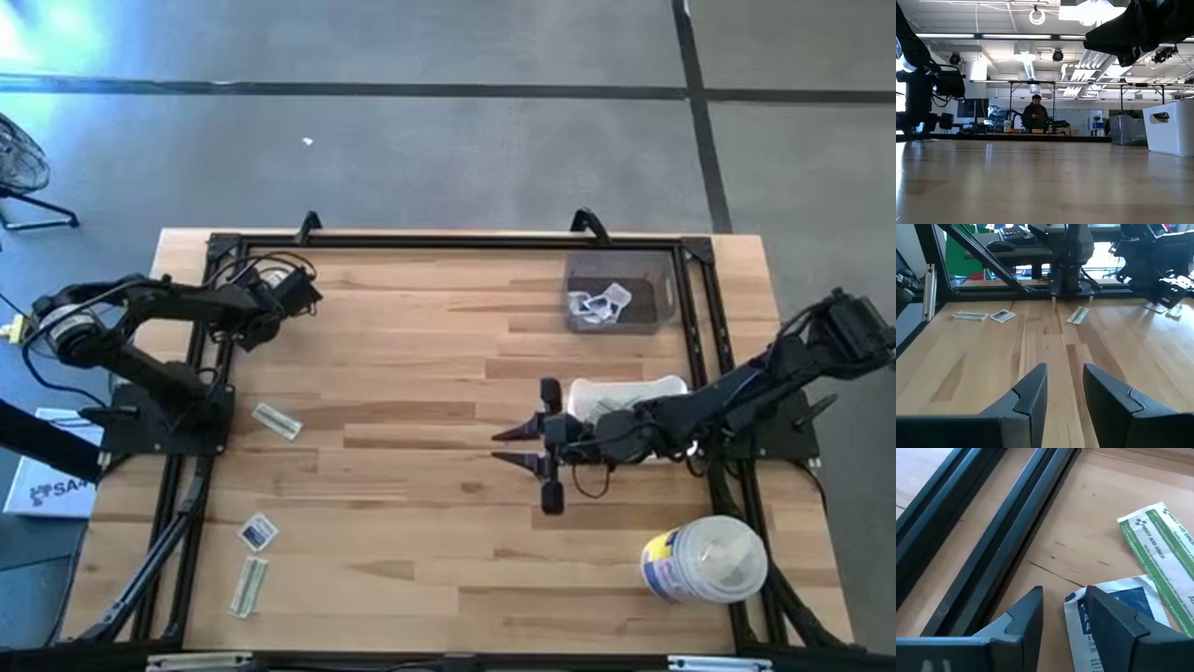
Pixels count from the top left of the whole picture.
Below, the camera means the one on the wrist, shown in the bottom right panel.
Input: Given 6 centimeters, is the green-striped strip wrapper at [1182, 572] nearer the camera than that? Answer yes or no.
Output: No.
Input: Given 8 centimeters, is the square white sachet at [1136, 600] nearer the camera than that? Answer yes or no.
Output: No.
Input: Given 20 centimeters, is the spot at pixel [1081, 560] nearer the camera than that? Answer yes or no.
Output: Yes.
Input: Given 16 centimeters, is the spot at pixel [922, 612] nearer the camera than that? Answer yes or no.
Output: Yes.
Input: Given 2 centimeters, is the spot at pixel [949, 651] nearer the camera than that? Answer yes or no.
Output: No.
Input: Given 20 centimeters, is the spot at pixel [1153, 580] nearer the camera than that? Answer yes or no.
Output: Yes.
